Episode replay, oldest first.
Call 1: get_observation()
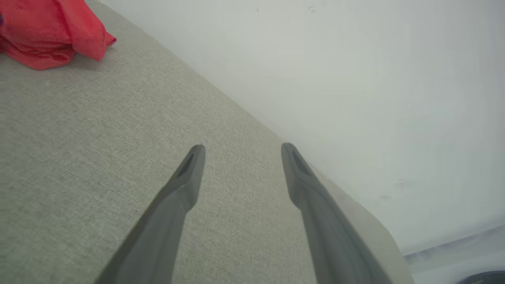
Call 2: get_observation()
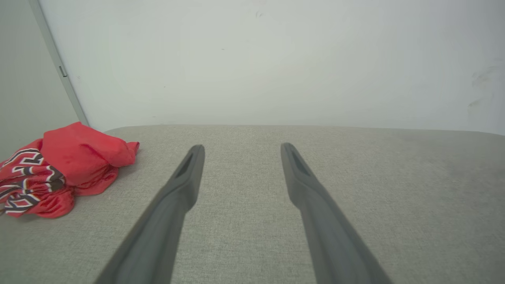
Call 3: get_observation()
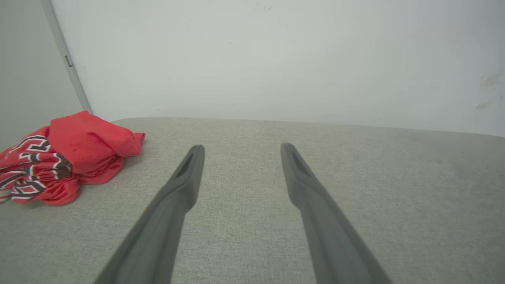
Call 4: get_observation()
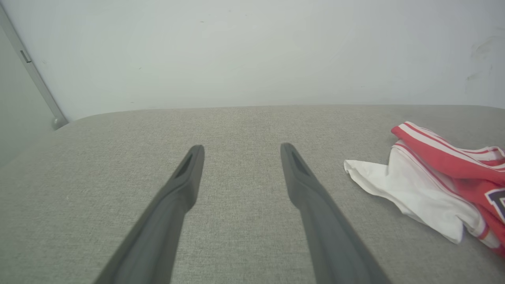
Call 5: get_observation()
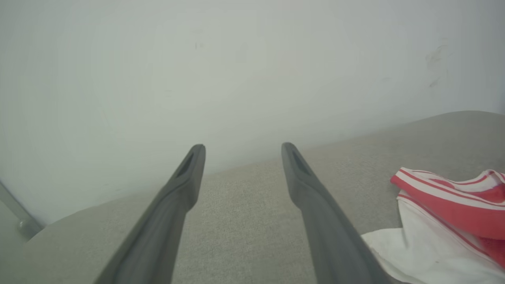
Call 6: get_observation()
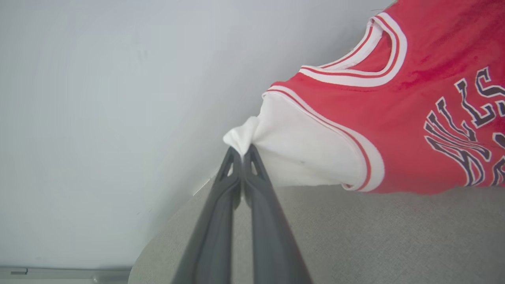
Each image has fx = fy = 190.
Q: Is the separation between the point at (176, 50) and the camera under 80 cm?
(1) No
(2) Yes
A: (2) Yes
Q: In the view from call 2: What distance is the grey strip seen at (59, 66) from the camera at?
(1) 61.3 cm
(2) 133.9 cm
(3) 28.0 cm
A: (1) 61.3 cm
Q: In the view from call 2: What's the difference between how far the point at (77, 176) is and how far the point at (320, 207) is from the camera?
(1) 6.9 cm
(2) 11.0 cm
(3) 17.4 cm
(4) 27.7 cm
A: (3) 17.4 cm
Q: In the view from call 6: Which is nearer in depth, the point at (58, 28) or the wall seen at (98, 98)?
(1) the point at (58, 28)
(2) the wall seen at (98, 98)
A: (1) the point at (58, 28)
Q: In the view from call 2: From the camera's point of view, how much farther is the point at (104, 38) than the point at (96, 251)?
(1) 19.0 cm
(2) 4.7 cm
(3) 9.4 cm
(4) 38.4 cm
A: (4) 38.4 cm
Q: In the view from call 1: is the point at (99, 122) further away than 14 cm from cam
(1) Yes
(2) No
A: (1) Yes
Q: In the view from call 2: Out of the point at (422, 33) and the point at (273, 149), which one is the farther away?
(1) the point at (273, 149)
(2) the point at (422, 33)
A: (2) the point at (422, 33)
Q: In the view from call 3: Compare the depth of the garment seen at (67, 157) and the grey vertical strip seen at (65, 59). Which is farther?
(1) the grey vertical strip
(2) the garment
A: (1) the grey vertical strip
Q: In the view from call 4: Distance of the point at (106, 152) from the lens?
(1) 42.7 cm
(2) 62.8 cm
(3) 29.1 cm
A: (3) 29.1 cm
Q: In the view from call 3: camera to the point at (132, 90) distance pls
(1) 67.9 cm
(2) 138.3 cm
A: (1) 67.9 cm
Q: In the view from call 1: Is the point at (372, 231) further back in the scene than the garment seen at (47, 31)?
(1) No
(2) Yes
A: (2) Yes
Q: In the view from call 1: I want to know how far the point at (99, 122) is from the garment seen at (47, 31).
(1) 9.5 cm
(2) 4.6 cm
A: (1) 9.5 cm
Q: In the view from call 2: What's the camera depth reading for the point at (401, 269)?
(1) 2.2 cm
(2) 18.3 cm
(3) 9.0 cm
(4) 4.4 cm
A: (2) 18.3 cm
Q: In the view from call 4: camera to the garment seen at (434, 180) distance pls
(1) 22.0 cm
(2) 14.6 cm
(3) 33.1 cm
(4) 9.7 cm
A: (1) 22.0 cm
